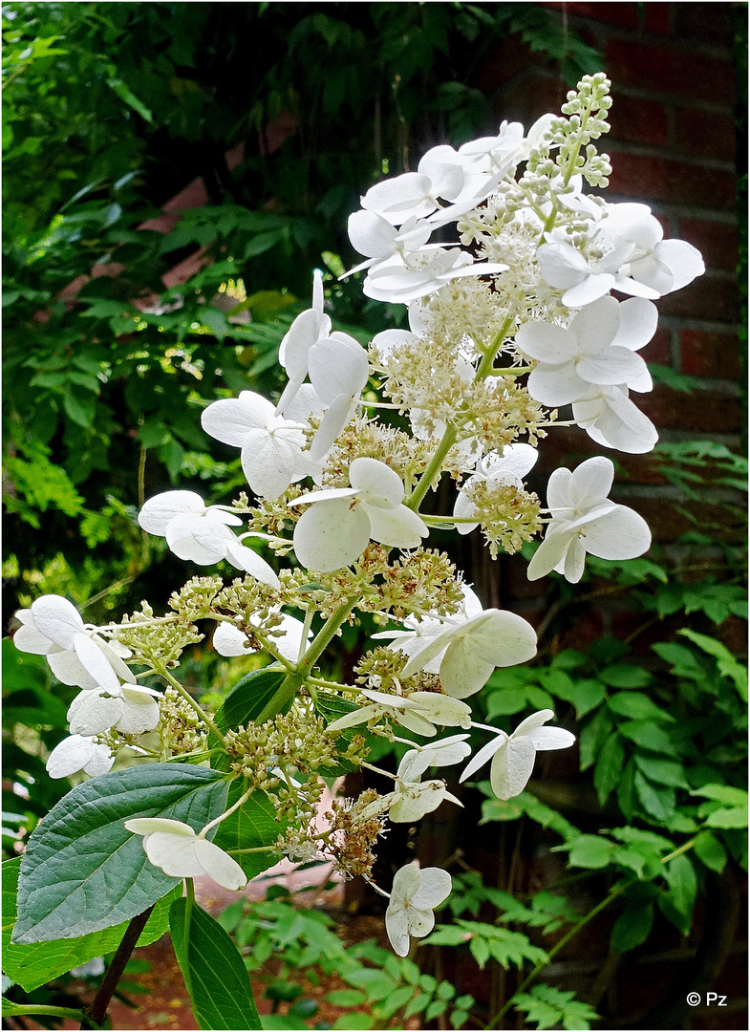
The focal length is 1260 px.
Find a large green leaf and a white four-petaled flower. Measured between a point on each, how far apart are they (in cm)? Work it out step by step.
Large green leaf: at (104, 850), depth ≈ 33.8 cm
White four-petaled flower: at (354, 518), depth ≈ 32.3 cm
Offset in the image plane ≈ 11.2 cm
Depth offset = 33.8 − 32.3 = 1.5 cm
Total distance = √(offset in the image plane² + depth offset²) = √(11.2² + 1.5²) = 11.3 cm
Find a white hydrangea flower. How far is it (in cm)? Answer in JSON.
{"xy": [302, 344], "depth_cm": 34.1}
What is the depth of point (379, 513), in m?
0.322
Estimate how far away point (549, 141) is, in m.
0.359
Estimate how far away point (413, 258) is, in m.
0.356
